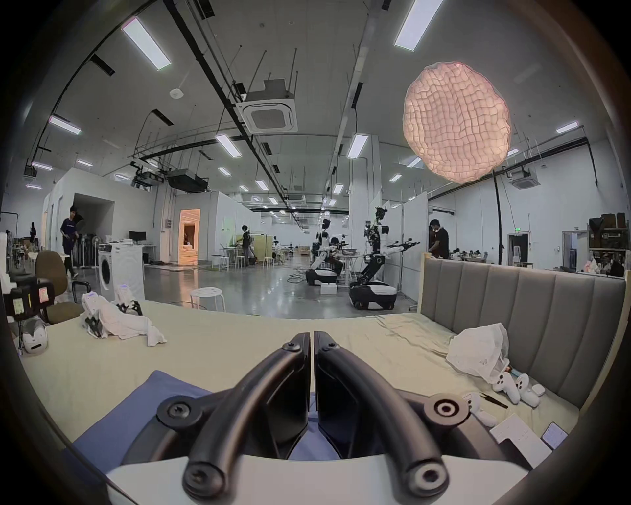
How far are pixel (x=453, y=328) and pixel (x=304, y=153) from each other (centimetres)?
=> 731.2
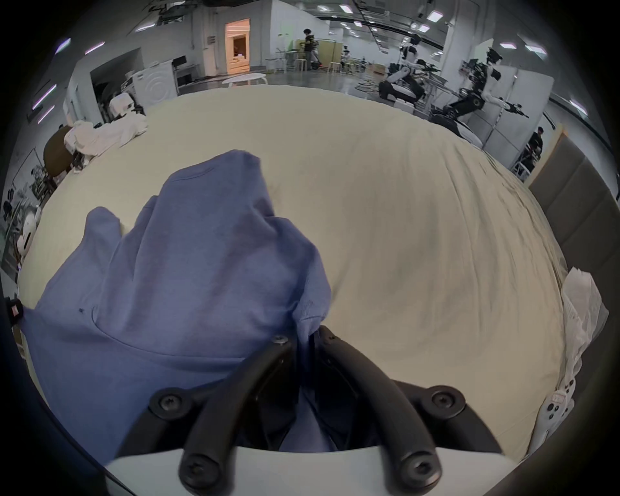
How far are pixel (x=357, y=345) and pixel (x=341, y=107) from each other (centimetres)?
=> 48.2
